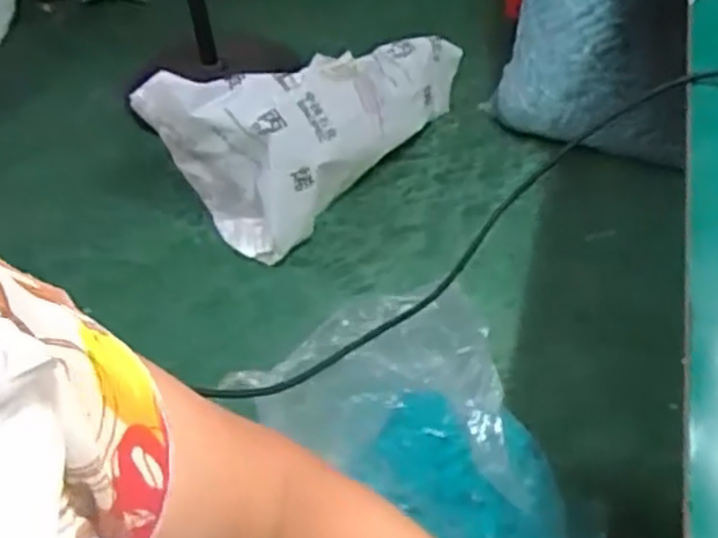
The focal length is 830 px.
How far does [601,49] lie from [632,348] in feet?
1.808

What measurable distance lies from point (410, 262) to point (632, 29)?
1.936 ft

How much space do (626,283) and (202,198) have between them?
0.847 m

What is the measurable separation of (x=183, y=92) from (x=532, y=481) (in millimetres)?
932

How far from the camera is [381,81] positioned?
1647mm

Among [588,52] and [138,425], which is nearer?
[138,425]

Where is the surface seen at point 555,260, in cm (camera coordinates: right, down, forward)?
(37.7, -1.7, 158.0)

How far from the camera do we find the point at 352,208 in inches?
67.63

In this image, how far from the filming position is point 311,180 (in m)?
1.519

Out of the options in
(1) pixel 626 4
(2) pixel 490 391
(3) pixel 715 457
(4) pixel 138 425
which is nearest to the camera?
(4) pixel 138 425

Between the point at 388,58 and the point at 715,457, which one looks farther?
the point at 388,58

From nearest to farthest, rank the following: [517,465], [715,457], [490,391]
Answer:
1. [715,457]
2. [490,391]
3. [517,465]

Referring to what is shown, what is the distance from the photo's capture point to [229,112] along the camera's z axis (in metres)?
1.510

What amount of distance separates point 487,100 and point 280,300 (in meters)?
0.662

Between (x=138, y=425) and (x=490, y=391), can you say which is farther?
(x=490, y=391)

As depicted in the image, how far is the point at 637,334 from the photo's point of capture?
1440mm

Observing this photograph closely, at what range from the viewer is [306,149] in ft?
4.952

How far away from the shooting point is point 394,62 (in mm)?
1716

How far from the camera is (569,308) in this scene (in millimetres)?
1509

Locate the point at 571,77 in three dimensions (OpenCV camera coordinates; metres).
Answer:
(0.413, -0.373, 1.599)

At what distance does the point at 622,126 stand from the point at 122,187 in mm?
1081

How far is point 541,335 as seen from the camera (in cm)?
149.0

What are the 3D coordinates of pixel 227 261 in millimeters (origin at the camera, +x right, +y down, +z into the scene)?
(-267, -15, 1707)
